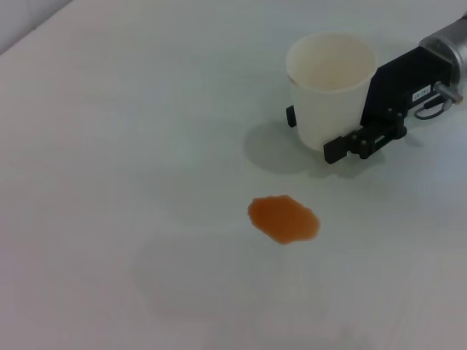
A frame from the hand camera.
(1) Give me the width of the paper cup at <332, 66>, please. Answer in inches.
Solution: ~2.5 inches
(2) Find the depth of the paper cup at <332, 66>. Answer in inches.
Solution: ~16.7 inches
